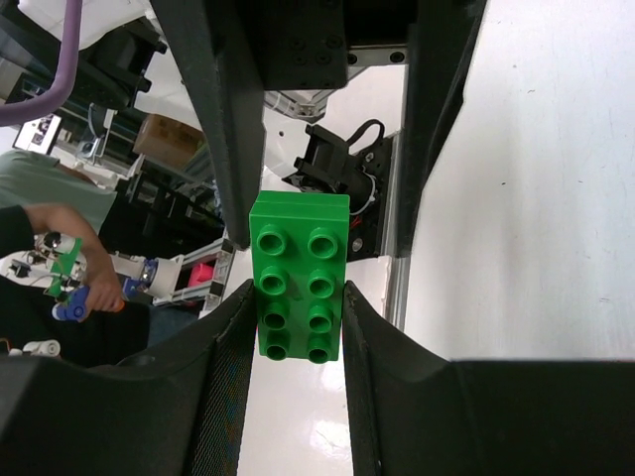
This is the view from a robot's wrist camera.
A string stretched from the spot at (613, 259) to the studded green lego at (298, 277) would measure 30.9 centimeters.
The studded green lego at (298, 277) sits 13.2 centimeters from the camera.
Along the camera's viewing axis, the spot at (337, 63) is 16.1 centimeters out.
